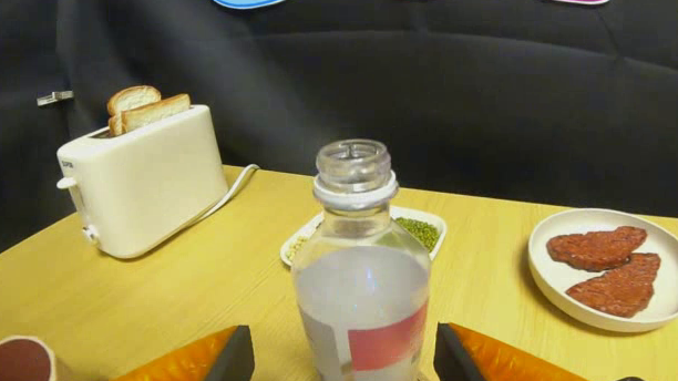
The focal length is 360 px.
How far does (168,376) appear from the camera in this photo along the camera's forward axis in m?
0.095

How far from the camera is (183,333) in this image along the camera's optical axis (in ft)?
0.882

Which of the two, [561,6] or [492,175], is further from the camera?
[492,175]

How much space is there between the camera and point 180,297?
0.316 metres

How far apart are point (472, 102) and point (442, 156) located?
0.112 m

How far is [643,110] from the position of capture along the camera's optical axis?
392 mm

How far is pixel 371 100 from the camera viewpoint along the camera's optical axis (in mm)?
565

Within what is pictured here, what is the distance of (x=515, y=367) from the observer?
0.098 meters

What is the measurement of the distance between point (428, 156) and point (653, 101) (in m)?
0.394

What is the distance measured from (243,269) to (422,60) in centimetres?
41.5

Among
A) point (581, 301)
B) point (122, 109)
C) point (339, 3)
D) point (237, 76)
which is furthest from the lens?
point (237, 76)

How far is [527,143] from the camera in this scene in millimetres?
495

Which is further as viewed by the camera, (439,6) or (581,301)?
(439,6)

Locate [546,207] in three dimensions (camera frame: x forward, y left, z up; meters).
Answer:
(0.367, -0.237, -0.023)

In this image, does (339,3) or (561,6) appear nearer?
(561,6)

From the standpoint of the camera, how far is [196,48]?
25.46 inches

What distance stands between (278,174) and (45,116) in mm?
764

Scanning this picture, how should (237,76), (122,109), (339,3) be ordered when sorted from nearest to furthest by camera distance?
1. (122,109)
2. (339,3)
3. (237,76)

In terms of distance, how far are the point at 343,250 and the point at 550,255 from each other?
0.855ft

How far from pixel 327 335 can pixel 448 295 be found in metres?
0.180

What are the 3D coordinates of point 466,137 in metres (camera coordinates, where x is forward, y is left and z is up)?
(0.531, -0.197, 0.093)

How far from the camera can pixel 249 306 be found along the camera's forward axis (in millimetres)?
296

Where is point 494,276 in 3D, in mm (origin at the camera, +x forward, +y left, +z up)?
(281, -132, -84)
